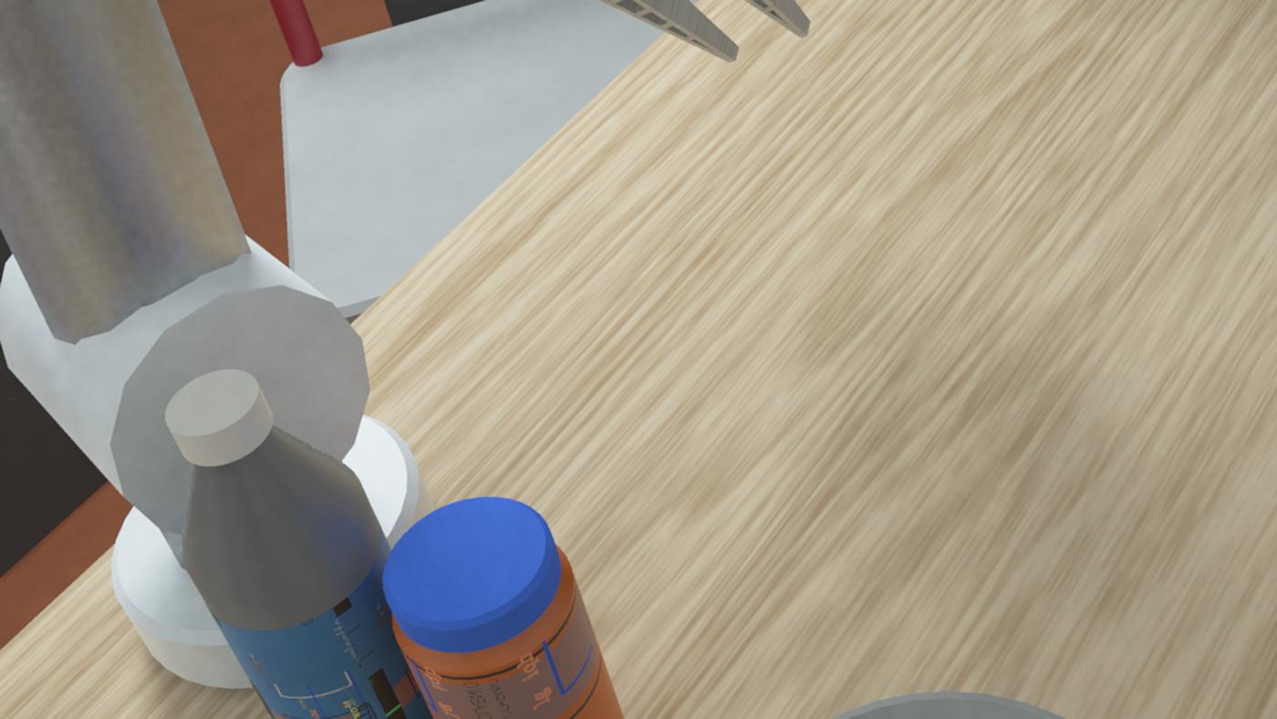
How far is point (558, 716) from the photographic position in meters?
0.542

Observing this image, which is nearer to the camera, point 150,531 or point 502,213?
point 150,531

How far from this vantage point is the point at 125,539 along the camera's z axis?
2.264 ft

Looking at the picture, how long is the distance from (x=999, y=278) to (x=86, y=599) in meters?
0.430

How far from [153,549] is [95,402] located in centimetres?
12.9

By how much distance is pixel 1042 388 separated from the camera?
69.5cm

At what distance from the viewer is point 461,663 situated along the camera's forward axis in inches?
20.41

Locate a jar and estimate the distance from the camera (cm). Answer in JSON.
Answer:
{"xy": [494, 617], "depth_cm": 50.8}

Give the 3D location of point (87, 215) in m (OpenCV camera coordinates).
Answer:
(-0.181, -0.047, 0.544)

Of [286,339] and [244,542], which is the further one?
[286,339]

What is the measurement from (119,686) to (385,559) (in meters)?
0.188

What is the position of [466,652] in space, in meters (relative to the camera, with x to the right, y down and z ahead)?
(-0.054, 0.092, 0.518)

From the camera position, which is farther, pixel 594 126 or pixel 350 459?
pixel 594 126

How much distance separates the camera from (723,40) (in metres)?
0.768

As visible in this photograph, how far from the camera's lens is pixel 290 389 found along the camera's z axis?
0.599 metres

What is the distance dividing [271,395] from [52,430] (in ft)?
4.207

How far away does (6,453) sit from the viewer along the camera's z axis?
1736mm

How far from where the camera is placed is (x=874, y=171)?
0.835 metres
